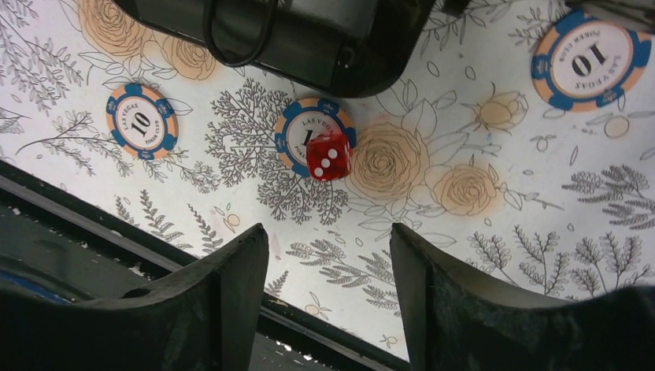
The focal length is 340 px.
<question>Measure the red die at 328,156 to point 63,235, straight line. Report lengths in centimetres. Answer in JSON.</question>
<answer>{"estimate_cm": 19.6}</answer>
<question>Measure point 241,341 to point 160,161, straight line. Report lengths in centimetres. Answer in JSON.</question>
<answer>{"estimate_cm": 12.3}</answer>
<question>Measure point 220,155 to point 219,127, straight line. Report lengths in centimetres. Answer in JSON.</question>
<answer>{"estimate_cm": 1.5}</answer>
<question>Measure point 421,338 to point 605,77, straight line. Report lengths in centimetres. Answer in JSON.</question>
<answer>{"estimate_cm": 12.6}</answer>
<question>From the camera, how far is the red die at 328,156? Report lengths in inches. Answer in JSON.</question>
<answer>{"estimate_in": 5.8}</answer>
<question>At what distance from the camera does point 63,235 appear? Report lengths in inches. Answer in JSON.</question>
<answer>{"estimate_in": 8.8}</answer>
